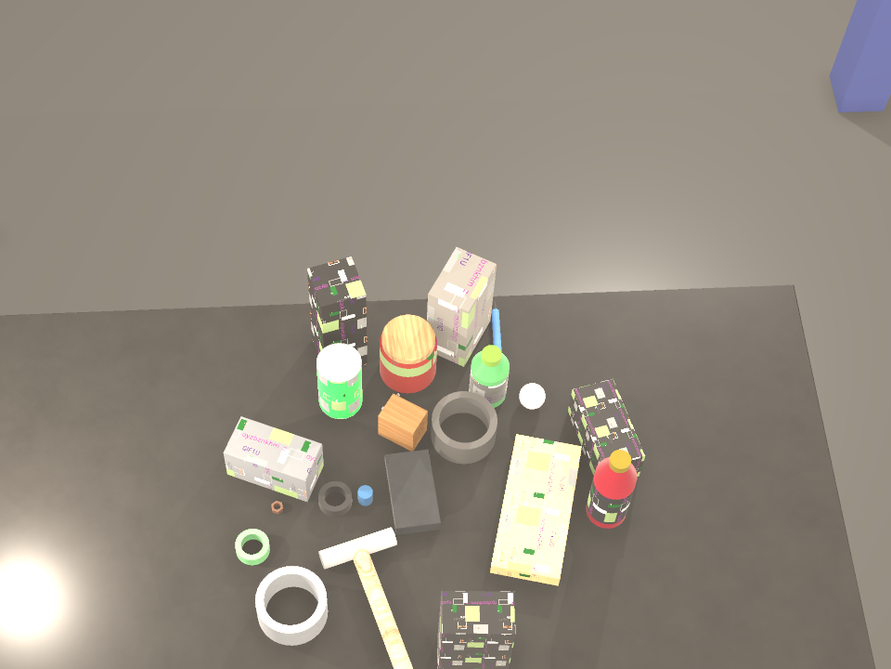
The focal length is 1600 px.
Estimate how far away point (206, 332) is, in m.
2.50
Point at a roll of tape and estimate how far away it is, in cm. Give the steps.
Pixel: (283, 582)
Endpoints: (291, 566), (291, 645)
Apparent span = 645 - 566 = 79 px
Physical span ~ 10.9 cm
Depth = focal length * physical span / apparent span = 1600 * 10.9 / 79 = 220.8 cm
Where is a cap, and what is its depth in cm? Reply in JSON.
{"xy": [365, 495], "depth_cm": 233.2}
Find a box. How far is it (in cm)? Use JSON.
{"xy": [461, 305], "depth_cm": 234.4}
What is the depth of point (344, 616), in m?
2.26
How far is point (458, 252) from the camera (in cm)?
239.2
